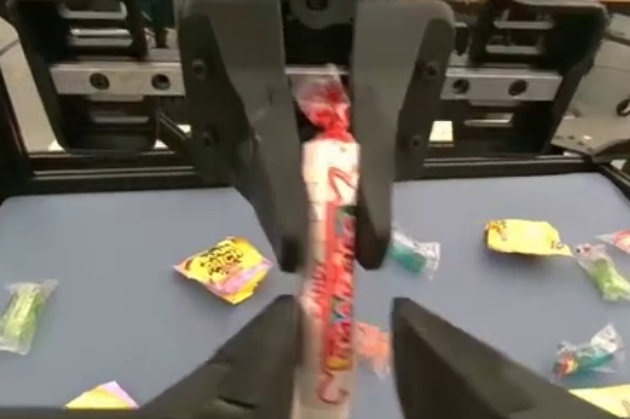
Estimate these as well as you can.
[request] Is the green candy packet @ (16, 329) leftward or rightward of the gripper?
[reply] left
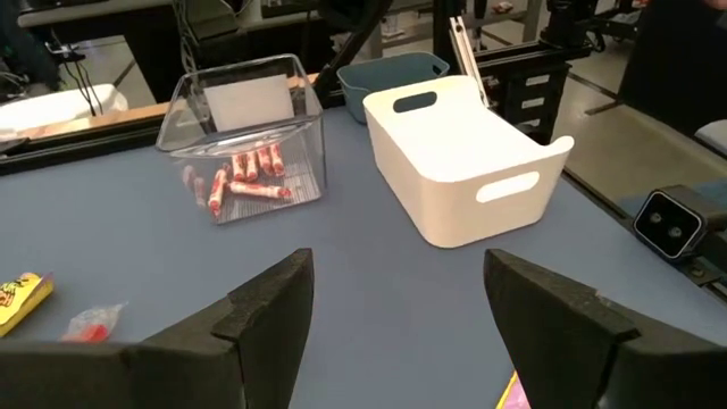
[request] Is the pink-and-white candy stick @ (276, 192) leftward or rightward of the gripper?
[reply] left
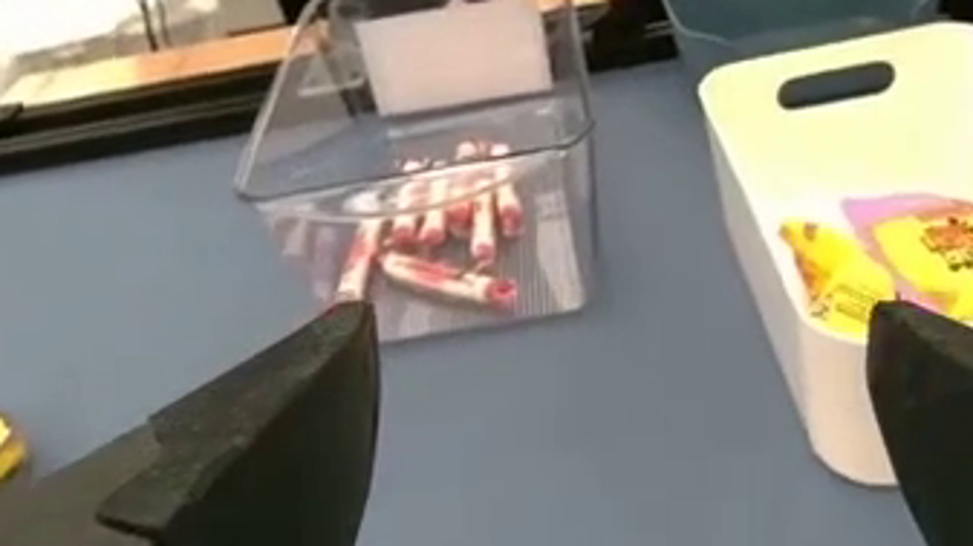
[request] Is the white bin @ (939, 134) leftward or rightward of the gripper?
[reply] right
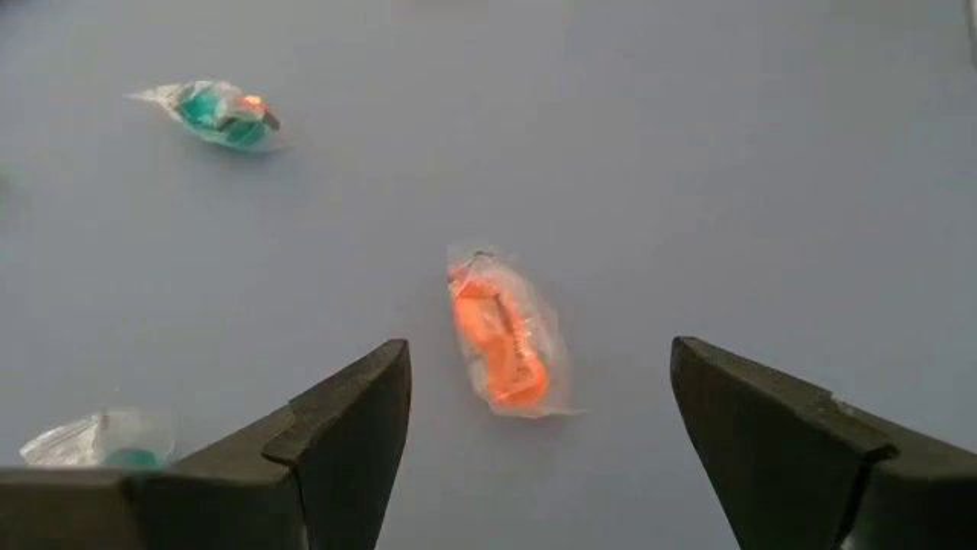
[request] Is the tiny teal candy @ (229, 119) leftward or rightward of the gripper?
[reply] left
